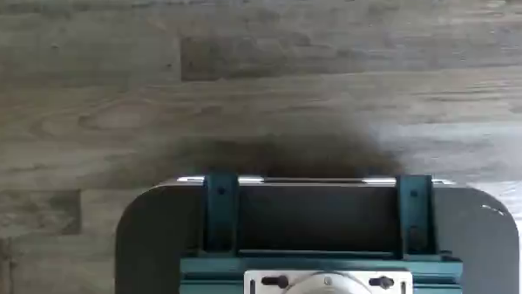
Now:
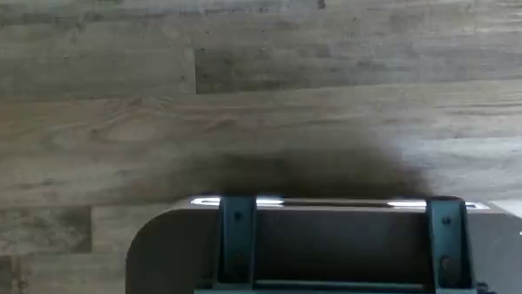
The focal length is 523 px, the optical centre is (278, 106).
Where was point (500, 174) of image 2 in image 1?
[471, 157]
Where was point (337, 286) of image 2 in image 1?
[313, 254]
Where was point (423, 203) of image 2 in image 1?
[394, 179]
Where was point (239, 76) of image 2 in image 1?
[223, 64]
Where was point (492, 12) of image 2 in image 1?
[464, 4]
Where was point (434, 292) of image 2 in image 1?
[402, 258]
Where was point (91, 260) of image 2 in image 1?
[80, 242]
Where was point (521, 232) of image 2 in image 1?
[484, 205]
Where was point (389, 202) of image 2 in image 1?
[362, 180]
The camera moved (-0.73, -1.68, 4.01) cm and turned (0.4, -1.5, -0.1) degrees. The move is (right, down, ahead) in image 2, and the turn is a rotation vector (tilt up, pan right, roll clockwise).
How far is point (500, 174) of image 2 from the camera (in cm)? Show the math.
Same point in image 1: (471, 157)
Lens distortion: small
Without the rotation = (471, 157) rotated by (-0.4, 1.5, 0.1) degrees = (487, 162)
Parallax in x = 487 − 500 = -13 px
Pixels from centre = 487 − 278 = 209 px
Depth = (focal length × move right − pixels from centre × move ahead) ÷ parallax = (523 × (-0.73) − 209 × 4.01) ÷ (-13) = (-381.79 − 838.09) ÷ (-13) = -1219.88 ÷ (-13) = 93.8 cm
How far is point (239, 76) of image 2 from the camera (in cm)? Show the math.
Same point in image 1: (223, 64)
Lens distortion: small
Without the rotation = (223, 64) rotated by (-0.4, 1.5, 0.1) degrees = (237, 68)
Parallax in y = 68 − 76 = -8 px, too small to triangulate
Depth ≈ 95.4 cm
